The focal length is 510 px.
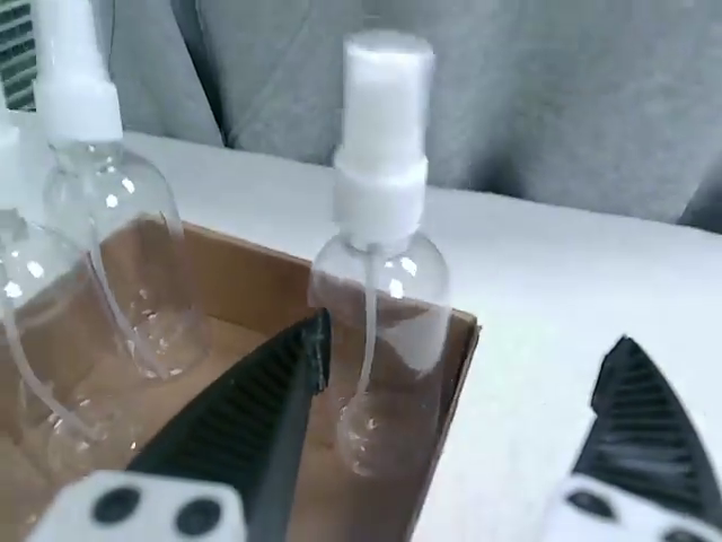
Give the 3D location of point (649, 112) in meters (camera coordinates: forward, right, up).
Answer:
(0.318, 0.173, 0.099)

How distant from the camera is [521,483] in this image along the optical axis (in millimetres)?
210

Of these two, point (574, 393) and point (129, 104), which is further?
point (129, 104)

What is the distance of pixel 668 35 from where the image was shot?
0.292 meters

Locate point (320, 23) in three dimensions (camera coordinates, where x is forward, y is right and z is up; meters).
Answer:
(0.336, -0.033, 0.163)

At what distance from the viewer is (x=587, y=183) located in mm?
357

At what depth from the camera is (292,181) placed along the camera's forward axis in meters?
0.387

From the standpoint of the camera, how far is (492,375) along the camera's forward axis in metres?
0.252

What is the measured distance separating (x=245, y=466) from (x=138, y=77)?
405 mm

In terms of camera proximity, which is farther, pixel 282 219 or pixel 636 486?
pixel 282 219

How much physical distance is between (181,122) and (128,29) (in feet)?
0.242

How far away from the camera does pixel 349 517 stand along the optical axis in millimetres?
205

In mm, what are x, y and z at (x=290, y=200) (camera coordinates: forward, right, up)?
(369, -59, 51)

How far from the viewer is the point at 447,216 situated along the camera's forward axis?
1.186ft

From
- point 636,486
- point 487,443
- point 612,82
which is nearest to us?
point 636,486

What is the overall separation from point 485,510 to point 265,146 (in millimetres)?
314

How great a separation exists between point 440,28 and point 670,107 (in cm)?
15.0

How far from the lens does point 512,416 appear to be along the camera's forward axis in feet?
0.767

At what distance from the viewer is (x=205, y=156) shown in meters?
0.409

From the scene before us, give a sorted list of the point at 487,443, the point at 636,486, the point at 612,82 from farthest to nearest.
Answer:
the point at 612,82
the point at 487,443
the point at 636,486

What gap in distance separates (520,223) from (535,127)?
0.065 meters

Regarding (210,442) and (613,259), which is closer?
(210,442)

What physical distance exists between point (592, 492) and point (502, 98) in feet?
1.007
